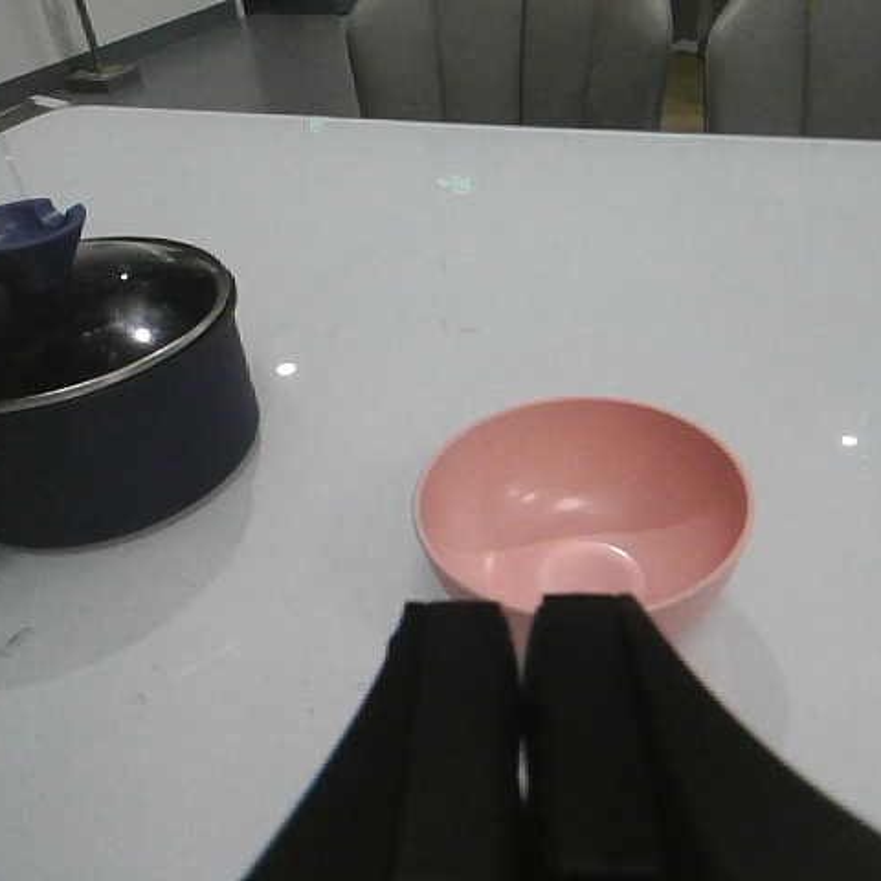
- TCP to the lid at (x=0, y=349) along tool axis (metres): 0.301
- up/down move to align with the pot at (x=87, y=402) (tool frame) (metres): down: 0.059
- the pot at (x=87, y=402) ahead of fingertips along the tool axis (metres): 0.266
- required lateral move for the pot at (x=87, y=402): left
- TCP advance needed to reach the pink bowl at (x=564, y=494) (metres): 0.280
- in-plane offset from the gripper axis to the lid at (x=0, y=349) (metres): left: 0.233, then down: 0.045
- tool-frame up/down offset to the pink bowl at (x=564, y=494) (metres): down: 0.108
